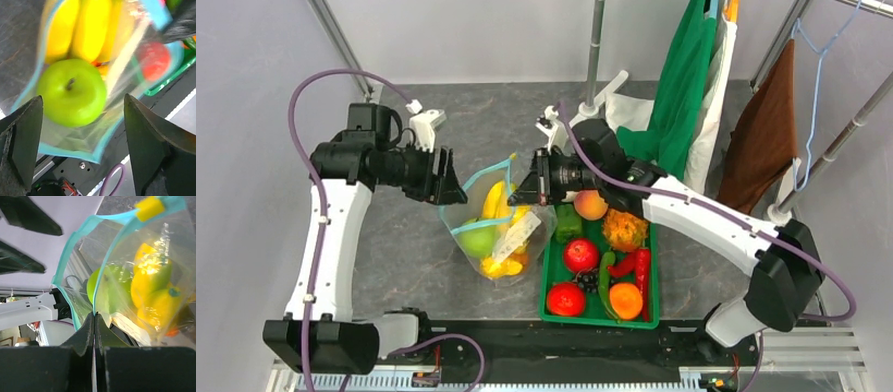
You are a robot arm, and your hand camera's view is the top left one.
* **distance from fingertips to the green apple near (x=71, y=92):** 94 millimeters
